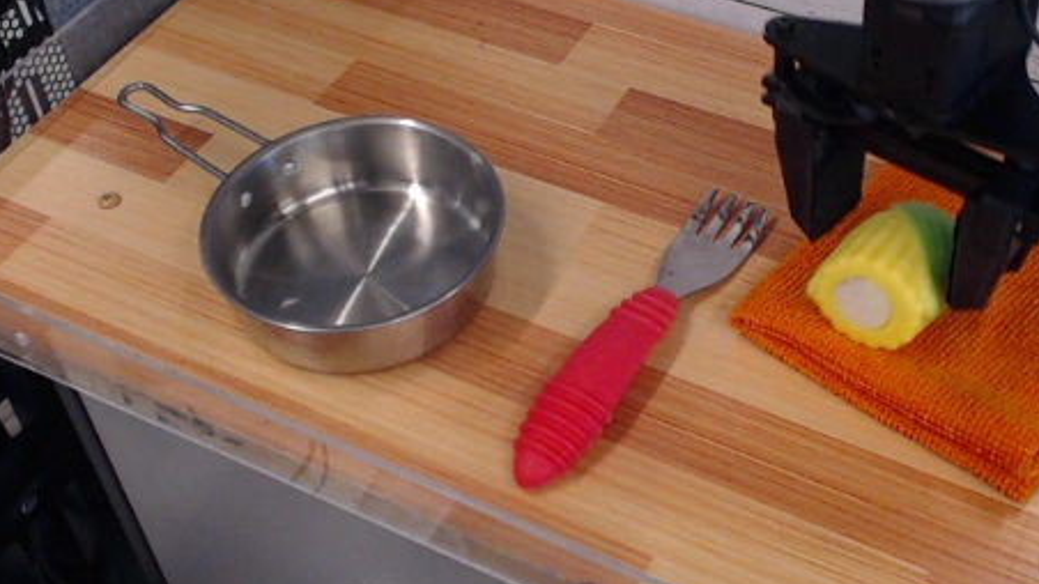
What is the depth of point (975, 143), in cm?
36.9
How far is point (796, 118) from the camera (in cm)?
40.7
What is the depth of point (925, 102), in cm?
37.1
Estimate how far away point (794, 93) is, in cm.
40.9
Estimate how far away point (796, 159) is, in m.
0.42
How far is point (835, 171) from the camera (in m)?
0.43
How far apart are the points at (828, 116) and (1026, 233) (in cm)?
6.5
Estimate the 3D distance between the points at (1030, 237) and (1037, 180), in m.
0.02
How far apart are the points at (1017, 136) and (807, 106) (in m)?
0.06
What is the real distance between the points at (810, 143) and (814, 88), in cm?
1.6
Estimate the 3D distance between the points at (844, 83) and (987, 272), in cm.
6.6
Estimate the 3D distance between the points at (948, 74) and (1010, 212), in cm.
4.1
